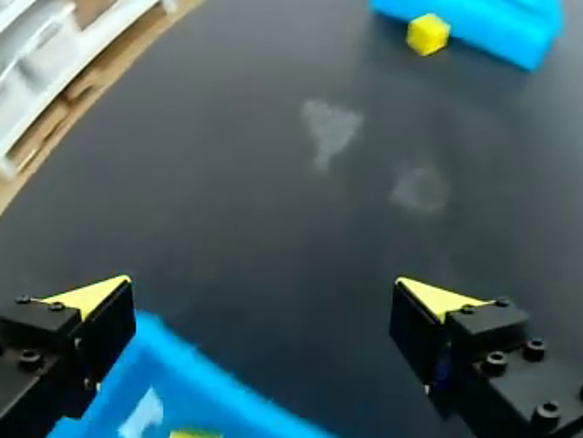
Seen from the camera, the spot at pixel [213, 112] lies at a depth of 33.5 centimetres.
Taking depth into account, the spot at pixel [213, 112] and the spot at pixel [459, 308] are 30.2 centimetres apart.
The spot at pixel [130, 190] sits 30.9 centimetres from the camera.
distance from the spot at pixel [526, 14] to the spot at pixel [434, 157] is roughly 18.9 centimetres
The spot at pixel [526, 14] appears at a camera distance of 26.4 centimetres.
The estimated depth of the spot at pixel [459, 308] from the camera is 9.3 centimetres.
